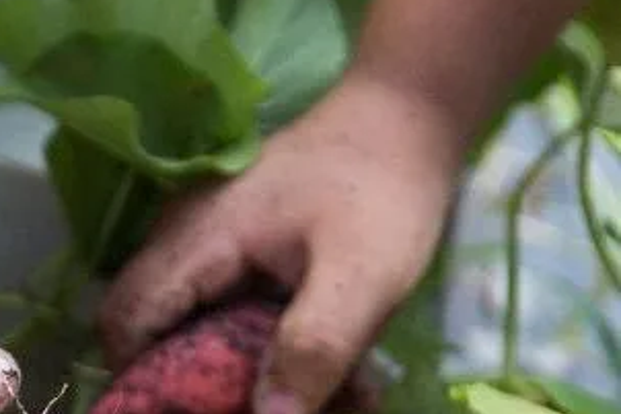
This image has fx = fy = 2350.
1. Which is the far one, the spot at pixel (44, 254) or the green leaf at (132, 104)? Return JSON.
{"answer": "spot at pixel (44, 254)"}
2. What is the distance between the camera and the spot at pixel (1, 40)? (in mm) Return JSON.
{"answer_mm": 731}
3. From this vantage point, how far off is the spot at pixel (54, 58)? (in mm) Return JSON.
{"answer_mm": 732}
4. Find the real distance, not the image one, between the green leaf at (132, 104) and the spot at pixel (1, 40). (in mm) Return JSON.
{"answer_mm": 48}
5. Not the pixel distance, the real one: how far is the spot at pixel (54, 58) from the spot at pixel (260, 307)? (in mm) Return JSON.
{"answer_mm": 103}
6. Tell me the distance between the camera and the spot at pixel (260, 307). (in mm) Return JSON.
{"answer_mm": 712}
